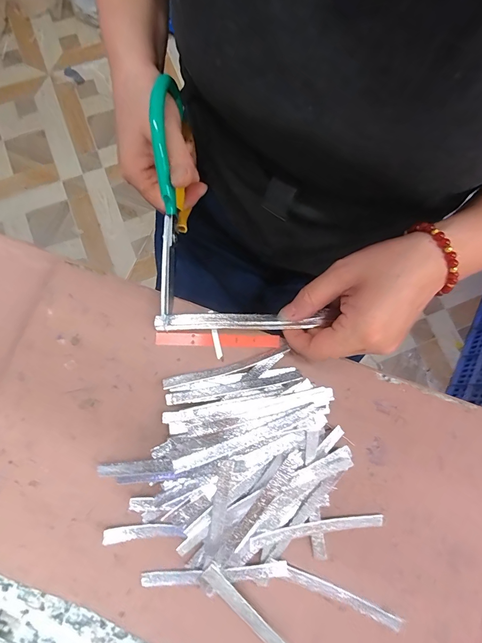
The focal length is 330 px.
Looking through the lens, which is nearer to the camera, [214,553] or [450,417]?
[214,553]

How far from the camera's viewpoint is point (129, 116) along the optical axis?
25.6 centimetres

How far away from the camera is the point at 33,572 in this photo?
0.23 metres

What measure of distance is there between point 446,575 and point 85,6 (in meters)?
1.82

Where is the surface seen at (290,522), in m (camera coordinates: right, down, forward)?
(0.035, 0.144, 0.236)

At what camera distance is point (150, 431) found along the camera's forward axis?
0.832ft

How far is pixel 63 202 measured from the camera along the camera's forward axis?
3.538 feet

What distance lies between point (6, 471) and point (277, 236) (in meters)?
0.30

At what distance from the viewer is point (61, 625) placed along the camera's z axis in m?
0.23

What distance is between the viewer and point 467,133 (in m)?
0.19

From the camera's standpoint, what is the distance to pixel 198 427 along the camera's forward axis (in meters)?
0.23

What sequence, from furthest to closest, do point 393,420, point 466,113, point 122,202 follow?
1. point 122,202
2. point 393,420
3. point 466,113

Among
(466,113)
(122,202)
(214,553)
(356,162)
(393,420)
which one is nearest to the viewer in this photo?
(466,113)

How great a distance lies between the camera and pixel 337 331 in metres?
0.23

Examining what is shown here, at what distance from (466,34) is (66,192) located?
1.18 m

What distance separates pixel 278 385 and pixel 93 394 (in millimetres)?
146

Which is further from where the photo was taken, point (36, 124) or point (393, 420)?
point (36, 124)

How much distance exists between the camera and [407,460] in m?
0.26

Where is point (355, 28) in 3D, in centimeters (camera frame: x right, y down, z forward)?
(6.5, -16.5, 18.5)

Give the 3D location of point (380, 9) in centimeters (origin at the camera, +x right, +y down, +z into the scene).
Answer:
(7.5, -16.7, 17.6)

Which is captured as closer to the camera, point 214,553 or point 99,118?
point 214,553

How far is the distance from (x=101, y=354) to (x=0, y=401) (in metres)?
0.09

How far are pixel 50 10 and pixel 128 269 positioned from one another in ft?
3.46
